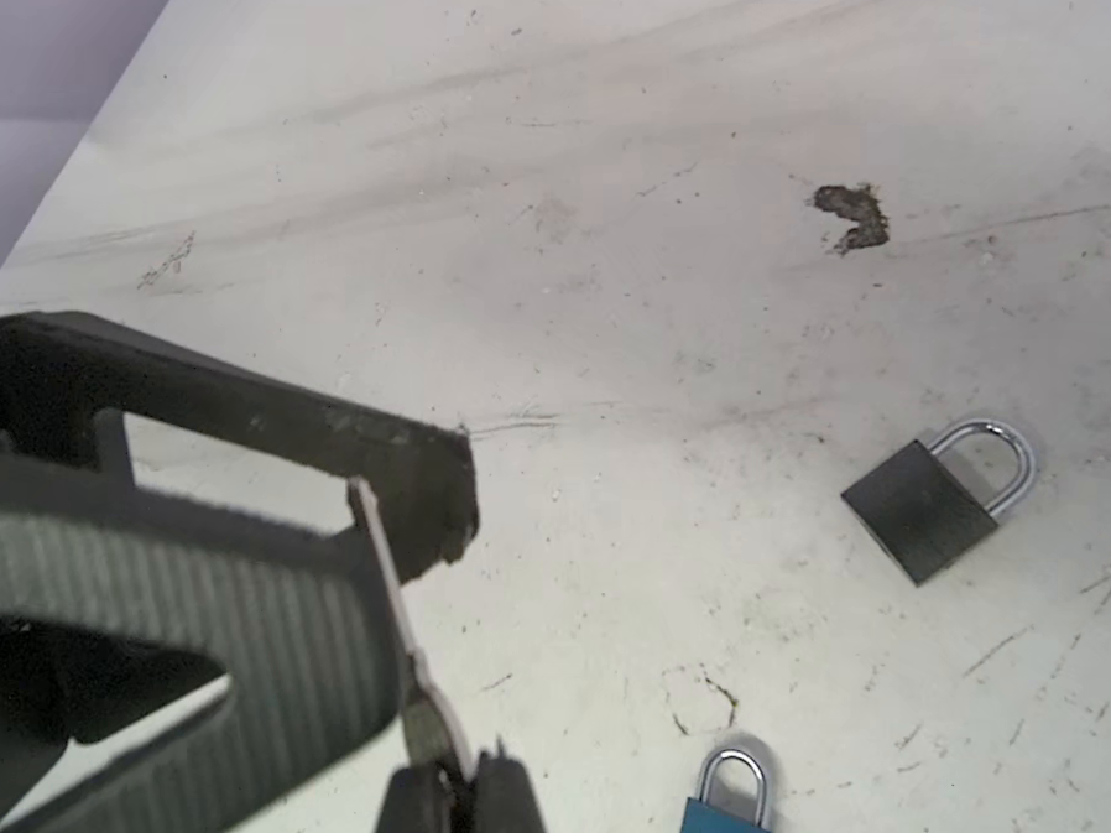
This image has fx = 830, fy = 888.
[request] Suppose a half-photo thumbnail must include the black padlock. Which half, left or right, should it show?
[reply] Right
[request] Which image half, right or left, should the arm drop a lid in so it is on the other side from the black padlock?
[reply] Left
